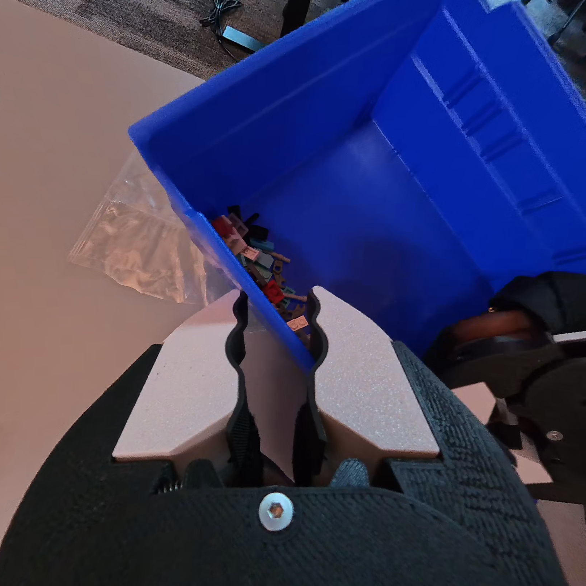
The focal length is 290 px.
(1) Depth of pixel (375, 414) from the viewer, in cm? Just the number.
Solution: 6.9
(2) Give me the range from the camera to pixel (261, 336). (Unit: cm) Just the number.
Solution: 22.5
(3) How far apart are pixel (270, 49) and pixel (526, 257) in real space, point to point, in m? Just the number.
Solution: 0.231
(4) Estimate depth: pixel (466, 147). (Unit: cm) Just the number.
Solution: 22.5
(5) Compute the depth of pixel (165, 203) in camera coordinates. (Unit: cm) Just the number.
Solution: 23.8
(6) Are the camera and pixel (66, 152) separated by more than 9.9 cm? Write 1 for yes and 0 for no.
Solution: 1
